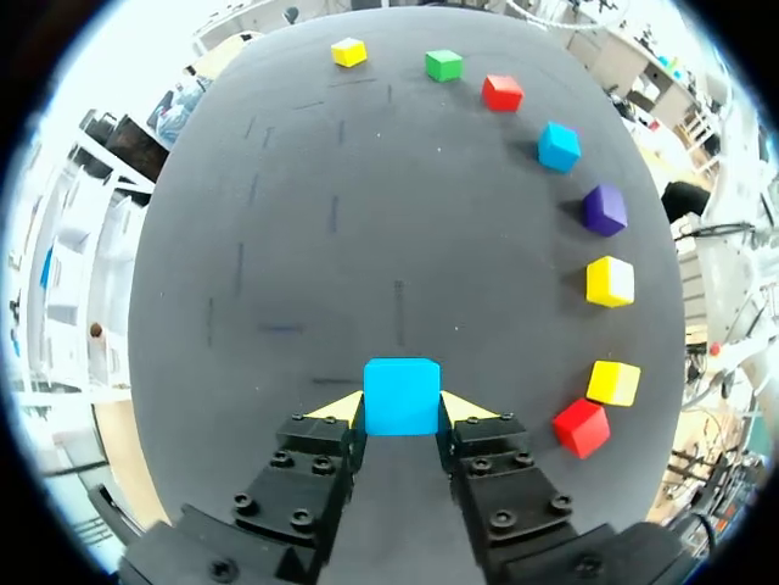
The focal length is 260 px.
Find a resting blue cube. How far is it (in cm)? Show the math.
Pixel: (402, 386)
Opposite edges: (364, 397), (440, 397)
Size in the image = 440 - 364 = 76 px
Real size ~ 3.1 cm
Depth = focal length * real size / size in the image = 260 * 3.1 / 76 = 10.6 cm
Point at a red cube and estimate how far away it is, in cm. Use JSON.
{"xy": [579, 425], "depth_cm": 12.4}
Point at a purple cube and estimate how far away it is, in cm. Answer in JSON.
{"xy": [604, 204], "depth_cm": 14.5}
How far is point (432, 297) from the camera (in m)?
0.172
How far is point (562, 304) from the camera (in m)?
0.166
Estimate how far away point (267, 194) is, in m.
0.192
